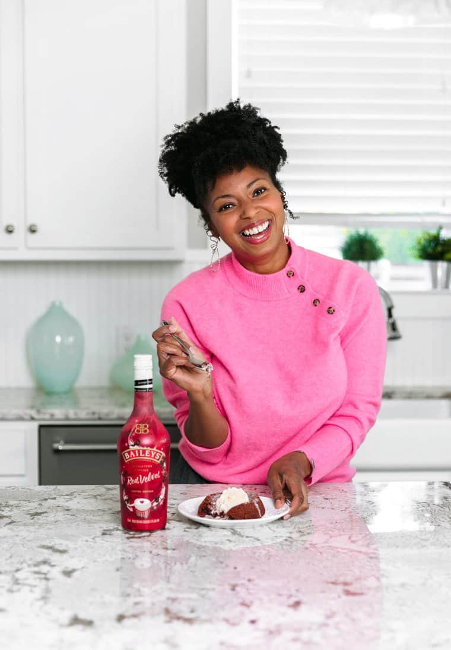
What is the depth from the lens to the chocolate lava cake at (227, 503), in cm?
114.1
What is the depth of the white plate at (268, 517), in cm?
113.7
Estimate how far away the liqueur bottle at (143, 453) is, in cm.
106.5
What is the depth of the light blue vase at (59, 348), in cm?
283.0
